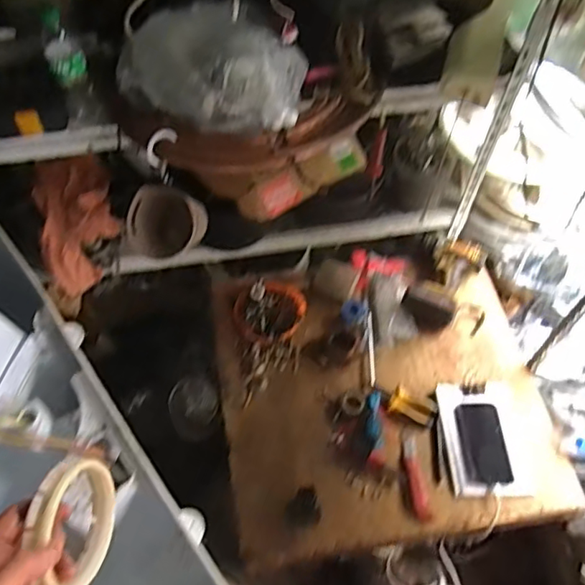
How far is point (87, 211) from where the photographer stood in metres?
1.12

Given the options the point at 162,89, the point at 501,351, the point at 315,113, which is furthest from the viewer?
the point at 501,351

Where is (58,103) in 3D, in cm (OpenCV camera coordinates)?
(-38.6, -31.2, 89.4)

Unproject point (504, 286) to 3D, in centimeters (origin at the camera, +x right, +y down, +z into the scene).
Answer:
(53.8, -1.9, 145.2)

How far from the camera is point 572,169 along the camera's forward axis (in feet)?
4.33

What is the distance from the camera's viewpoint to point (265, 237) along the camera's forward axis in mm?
1312

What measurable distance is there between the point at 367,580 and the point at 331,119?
0.99 metres

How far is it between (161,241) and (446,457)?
0.69 meters

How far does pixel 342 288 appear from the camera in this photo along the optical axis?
4.237 ft

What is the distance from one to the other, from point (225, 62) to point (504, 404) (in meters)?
0.85

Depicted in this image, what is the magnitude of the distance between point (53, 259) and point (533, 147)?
111.7 centimetres

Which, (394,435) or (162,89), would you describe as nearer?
(162,89)

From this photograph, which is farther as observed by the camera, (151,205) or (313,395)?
(313,395)

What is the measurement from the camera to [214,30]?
85.1 centimetres

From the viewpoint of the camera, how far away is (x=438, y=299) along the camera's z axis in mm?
1246

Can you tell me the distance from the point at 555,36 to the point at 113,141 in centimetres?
88.6

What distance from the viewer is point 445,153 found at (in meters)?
1.27

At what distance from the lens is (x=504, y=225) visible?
140.1 cm

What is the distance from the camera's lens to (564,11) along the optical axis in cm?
109.9

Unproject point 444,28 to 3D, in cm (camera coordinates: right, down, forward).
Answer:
(27.4, -47.8, 100.0)

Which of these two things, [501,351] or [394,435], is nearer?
[394,435]

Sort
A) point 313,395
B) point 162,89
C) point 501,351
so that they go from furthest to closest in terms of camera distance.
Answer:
point 501,351 > point 313,395 > point 162,89

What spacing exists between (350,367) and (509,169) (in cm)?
60.6
